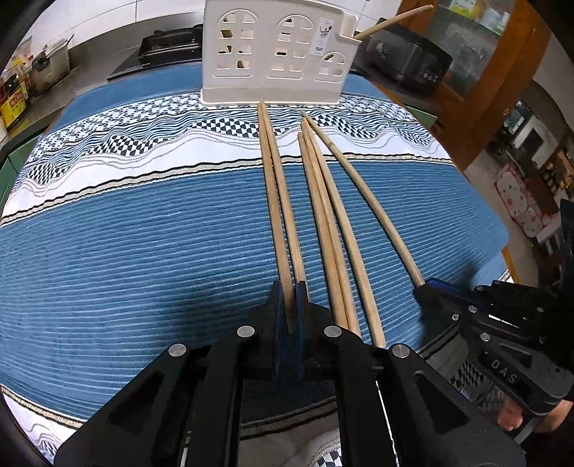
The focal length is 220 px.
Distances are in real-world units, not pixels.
A straight line from the spot at column 180, row 193 to the spot at column 437, row 343 would be 9.3 inches long.
The straight-line distance between the spot at column 426, row 287 and the spot at column 360, row 355 is 4.2 inches.
From the lens, the spot at column 278, row 190 is about 6.7 inches away.
From the viewpoint of this photo, the spot at column 180, row 193 is 5.9 inches away.
Of the spot at column 360, row 355 and the spot at column 251, row 322, the one in front from the camera's view is the spot at column 360, row 355.
The spot at column 123, row 182 has a depth from the camera of 5.7 inches.
